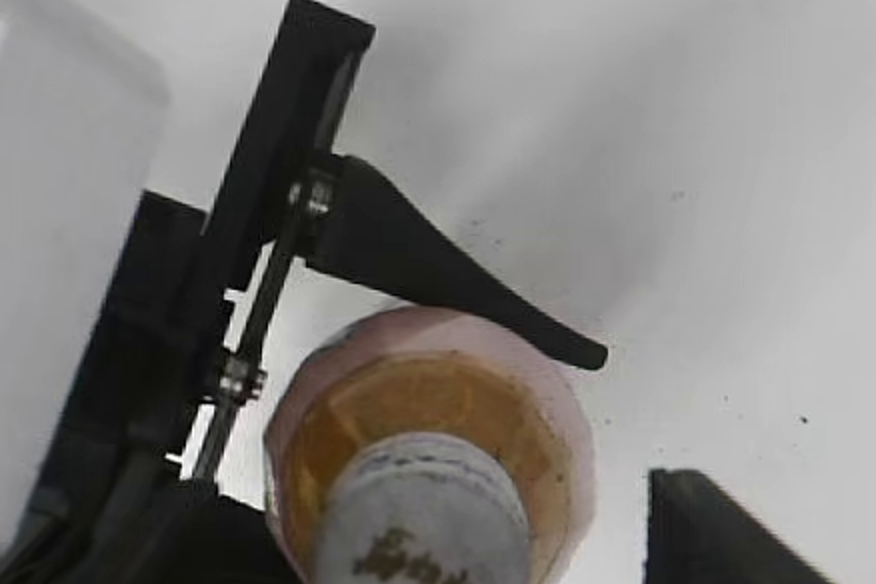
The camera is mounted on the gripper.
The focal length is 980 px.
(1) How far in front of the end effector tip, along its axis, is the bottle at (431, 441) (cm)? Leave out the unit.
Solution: 2.5
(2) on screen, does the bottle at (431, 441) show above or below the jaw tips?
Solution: above
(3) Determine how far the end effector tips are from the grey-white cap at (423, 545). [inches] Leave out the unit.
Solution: 0.4
